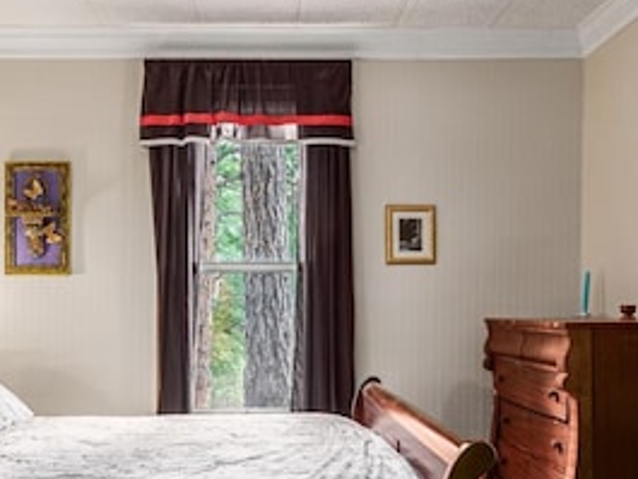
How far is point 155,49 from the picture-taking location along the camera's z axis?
14.4 ft

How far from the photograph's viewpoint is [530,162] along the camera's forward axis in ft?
15.1

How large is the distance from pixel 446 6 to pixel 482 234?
1215mm

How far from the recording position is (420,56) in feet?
15.0

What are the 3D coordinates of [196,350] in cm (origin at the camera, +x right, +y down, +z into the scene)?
(-67, 60, 431)

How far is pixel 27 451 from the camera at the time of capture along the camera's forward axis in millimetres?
2707

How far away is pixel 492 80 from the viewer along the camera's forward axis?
4614 millimetres

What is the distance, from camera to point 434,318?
4.49 meters

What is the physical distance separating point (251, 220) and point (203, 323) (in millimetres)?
624

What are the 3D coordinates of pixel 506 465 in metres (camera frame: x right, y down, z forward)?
(0.91, 1.10, 3.94)

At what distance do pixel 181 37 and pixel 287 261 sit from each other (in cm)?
131

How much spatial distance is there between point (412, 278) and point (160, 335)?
1409 millimetres

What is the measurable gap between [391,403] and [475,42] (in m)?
2.31

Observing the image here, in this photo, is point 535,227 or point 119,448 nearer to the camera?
point 119,448

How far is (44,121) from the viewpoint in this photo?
4.37m

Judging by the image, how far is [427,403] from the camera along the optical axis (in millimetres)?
4448

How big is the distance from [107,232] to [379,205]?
1.49 metres

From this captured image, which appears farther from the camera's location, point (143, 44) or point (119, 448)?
point (143, 44)

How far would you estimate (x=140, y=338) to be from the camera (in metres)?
4.32

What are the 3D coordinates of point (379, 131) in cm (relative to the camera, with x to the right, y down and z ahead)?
(32, -58, 454)
